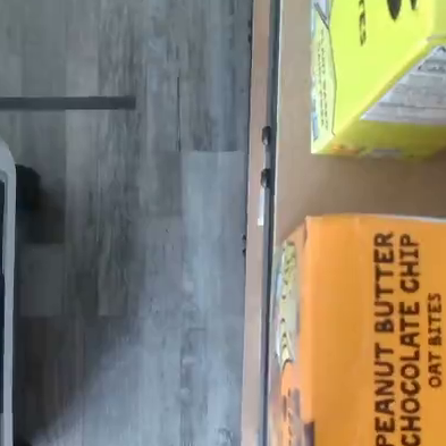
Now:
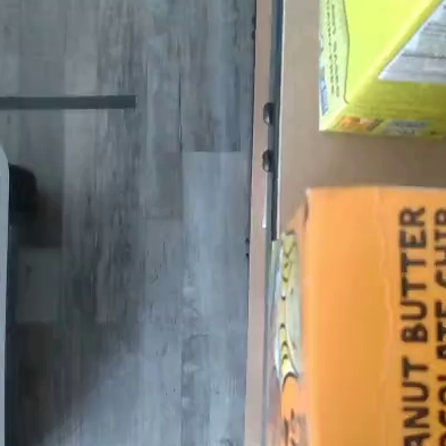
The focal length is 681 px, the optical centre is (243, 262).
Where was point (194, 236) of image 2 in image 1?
[192, 233]
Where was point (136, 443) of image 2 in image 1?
[137, 432]
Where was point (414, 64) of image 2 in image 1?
[389, 110]
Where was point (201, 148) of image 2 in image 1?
[199, 147]
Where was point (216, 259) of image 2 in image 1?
[213, 255]
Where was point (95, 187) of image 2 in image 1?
[97, 185]
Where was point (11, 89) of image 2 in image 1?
[15, 89]
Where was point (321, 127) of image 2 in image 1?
[313, 150]
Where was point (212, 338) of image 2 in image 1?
[210, 331]
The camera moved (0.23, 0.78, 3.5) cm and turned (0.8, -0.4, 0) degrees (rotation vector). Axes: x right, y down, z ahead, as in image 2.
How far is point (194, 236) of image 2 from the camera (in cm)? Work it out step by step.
Same point in image 1: (192, 233)
Lens distortion: small
Corrected for the turn = (192, 233) rotated by (-0.8, 0.4, 0) degrees = (197, 243)
Parallax in y = 243 - 236 = 7 px, too small to triangulate
Depth ≈ 98.9 cm
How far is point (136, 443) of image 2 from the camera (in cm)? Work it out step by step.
Same point in image 1: (137, 432)
Lens distortion: small
Corrected for the turn = (137, 432) rotated by (-0.8, 0.4, 0) degrees = (141, 442)
Parallax in x = 141 - 136 = 5 px, too small to triangulate
Depth ≈ 97.0 cm
